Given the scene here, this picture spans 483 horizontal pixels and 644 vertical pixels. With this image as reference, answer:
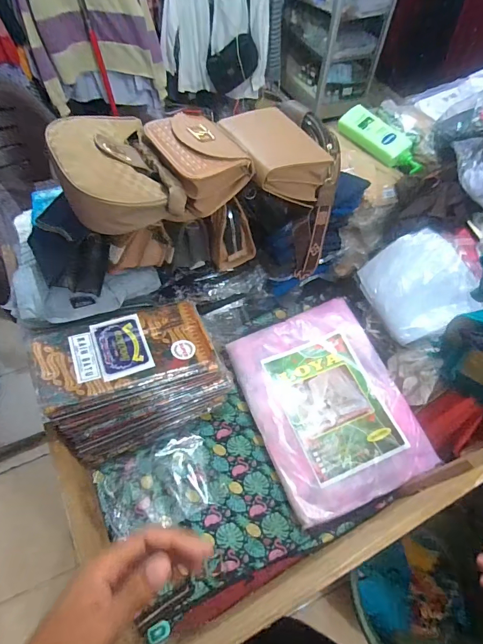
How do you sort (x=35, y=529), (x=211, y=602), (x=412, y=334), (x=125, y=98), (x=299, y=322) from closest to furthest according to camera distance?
(x=211, y=602) → (x=412, y=334) → (x=299, y=322) → (x=35, y=529) → (x=125, y=98)

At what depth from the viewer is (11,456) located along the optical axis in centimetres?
132.5

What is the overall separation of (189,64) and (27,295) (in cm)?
195.9

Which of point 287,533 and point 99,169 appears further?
point 287,533

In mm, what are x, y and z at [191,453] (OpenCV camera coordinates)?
(-108, 287, 814)

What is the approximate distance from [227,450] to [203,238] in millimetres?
463

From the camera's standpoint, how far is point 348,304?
0.94 m

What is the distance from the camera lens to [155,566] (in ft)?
0.92

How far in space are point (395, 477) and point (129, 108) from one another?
2.16 meters

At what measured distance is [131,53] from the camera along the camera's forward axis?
185.0cm

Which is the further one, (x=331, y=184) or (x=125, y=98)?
(x=125, y=98)

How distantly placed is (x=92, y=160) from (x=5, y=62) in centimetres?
170.8

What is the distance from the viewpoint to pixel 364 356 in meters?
0.88

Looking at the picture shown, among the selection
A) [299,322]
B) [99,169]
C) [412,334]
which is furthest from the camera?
[299,322]

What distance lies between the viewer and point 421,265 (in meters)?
0.82

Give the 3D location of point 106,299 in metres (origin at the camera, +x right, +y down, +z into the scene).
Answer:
(-0.267, -0.044, 0.737)

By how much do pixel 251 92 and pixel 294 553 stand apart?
7.462 feet

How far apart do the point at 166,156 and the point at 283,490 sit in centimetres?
67.9

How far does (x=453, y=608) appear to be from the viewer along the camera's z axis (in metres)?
1.13

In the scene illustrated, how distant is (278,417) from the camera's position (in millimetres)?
804

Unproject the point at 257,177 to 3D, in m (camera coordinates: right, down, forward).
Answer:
(0.027, -0.249, 0.641)

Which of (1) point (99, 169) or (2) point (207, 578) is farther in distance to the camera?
(2) point (207, 578)

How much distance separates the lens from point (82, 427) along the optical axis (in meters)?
0.68
